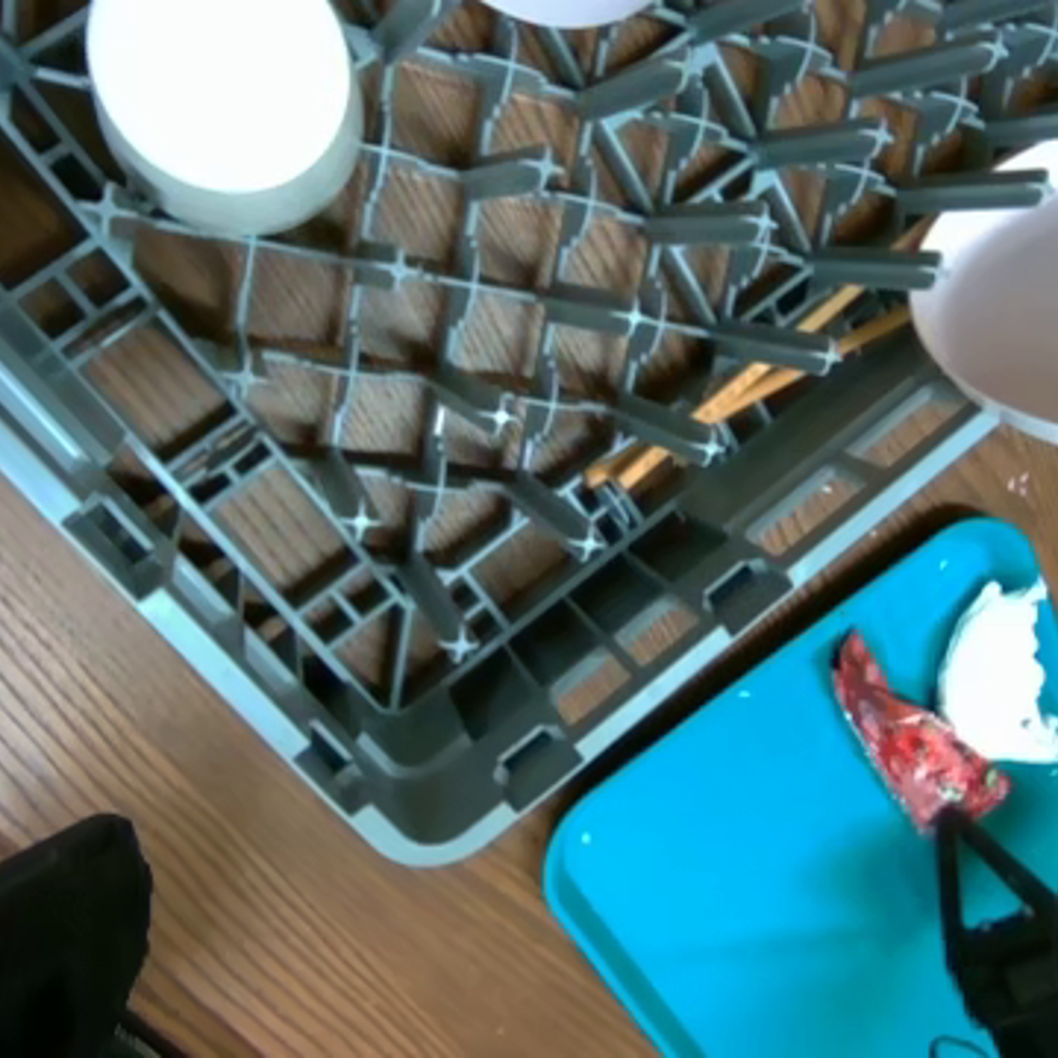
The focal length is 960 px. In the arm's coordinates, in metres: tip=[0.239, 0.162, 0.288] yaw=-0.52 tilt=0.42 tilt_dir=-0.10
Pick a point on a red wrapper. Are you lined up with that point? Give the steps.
Red wrapper: pixel (930, 765)
Where the gripper would land: (308, 414)
Offset right in the image ≈ 0.294 m
Offset up in the image ≈ -0.198 m
Image right, in the arm's axes = (cos(yaw), sin(yaw)) = (cos(-0.52), sin(-0.52)) = (0.868, -0.497)
Image up, in the arm's axes = (-sin(yaw), cos(yaw)) = (0.497, 0.868)
Move = offset right * image right + offset up * image up = 0.294 * (0.868, -0.497) + (-0.198) * (0.497, 0.868) = (0.157, -0.318) m
Target = tip + move = (0.239, 0.162) + (0.157, -0.318) = (0.396, -0.156) m
Length of the move = sqrt(0.157^2 + (-0.318)^2) = 0.355 m
Lined up (within 0.02 m)? 0.355 >= 0.02, so no
